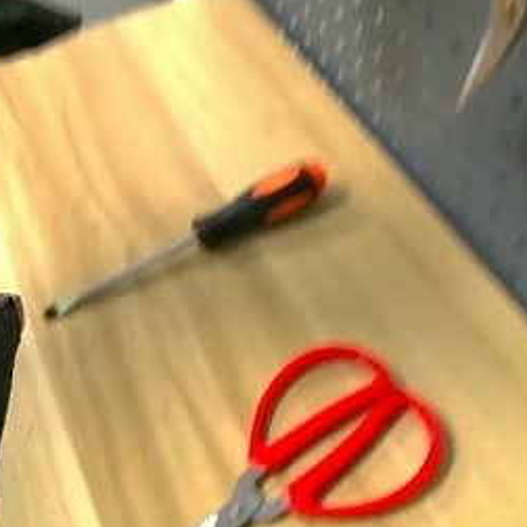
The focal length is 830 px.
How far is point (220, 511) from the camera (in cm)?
36.7
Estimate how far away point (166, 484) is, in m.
0.380
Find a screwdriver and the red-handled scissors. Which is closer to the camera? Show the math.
Screwdriver: pixel (283, 195), depth ≈ 47.4 cm
Red-handled scissors: pixel (379, 404), depth ≈ 39.0 cm
Comparison: 39.0 < 47.4
Closer to the camera: red-handled scissors
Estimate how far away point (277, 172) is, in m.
0.480
